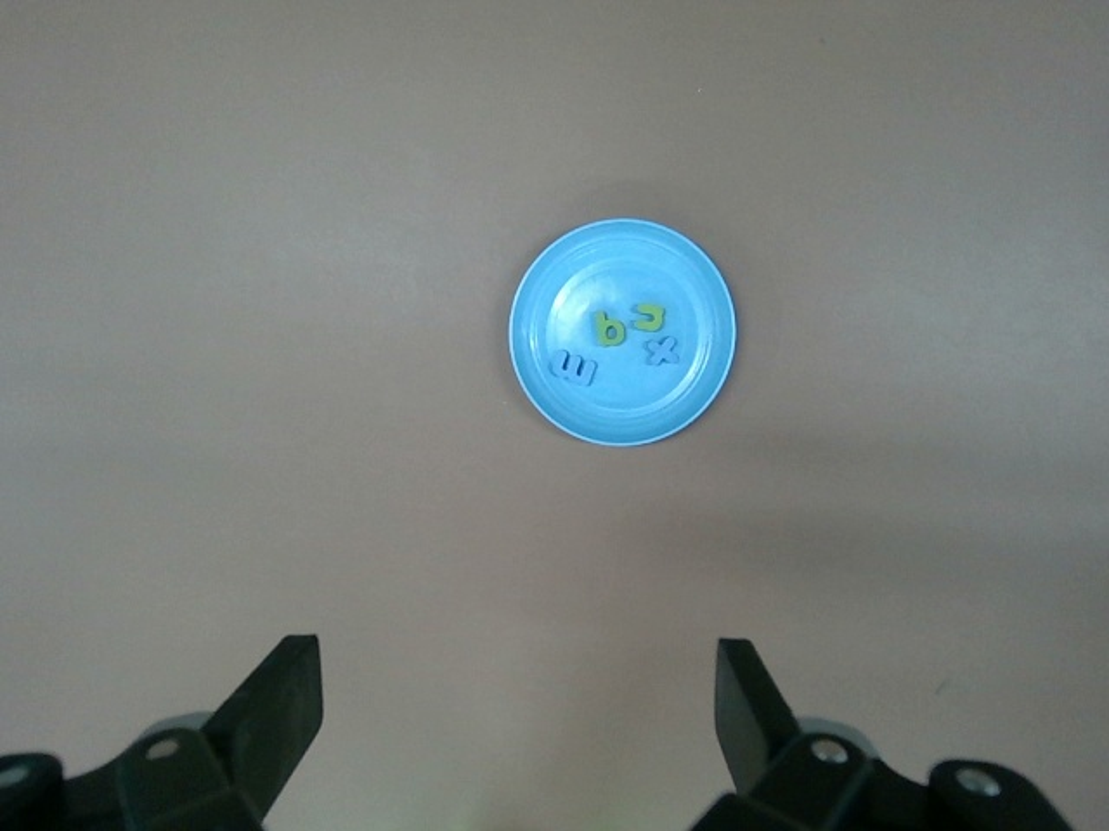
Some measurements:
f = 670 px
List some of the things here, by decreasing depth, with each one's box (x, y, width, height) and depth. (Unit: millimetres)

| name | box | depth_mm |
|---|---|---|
| blue letter | [551, 350, 47, 36] | 617 |
| green letter | [594, 312, 32, 34] | 611 |
| blue plastic plate | [509, 218, 229, 229] | 610 |
| green letter | [632, 303, 33, 29] | 606 |

